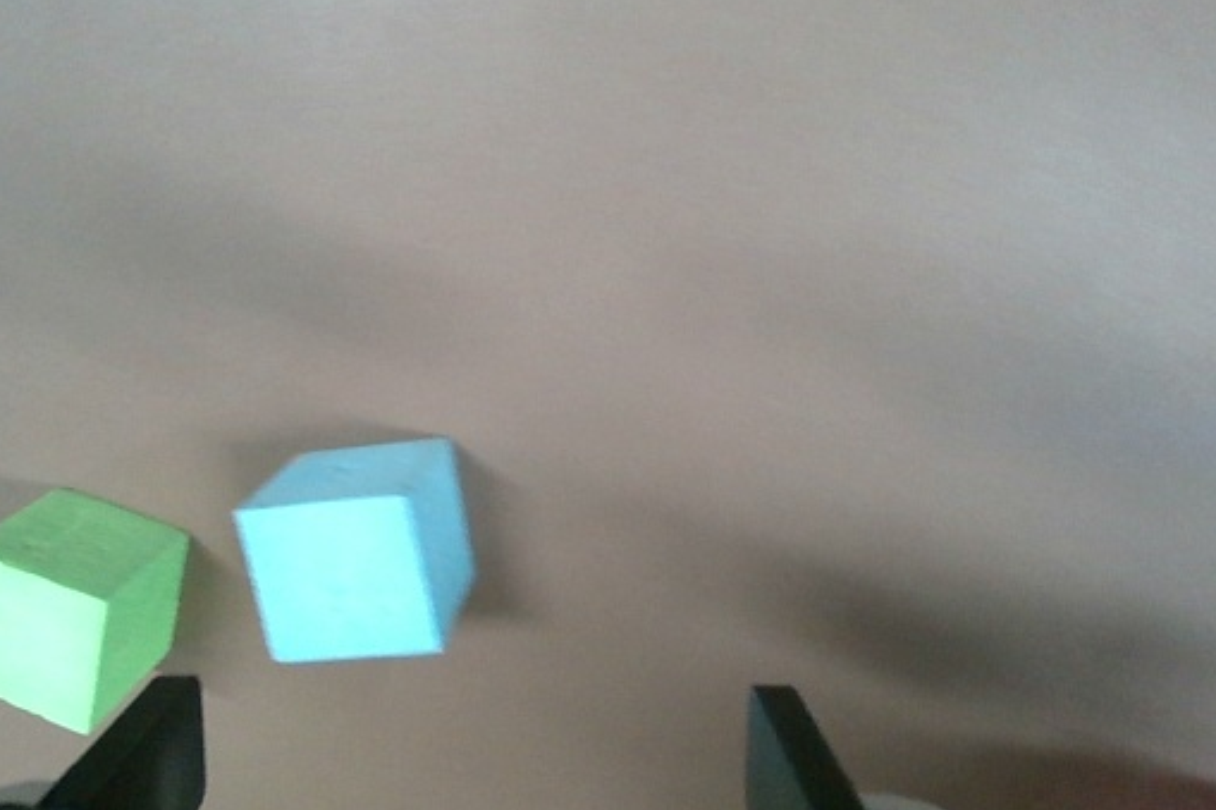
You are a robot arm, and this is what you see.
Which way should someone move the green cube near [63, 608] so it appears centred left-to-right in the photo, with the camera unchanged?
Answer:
right
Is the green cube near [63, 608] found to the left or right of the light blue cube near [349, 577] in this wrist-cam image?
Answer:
left
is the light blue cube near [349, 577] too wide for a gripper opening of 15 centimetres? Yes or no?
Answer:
no
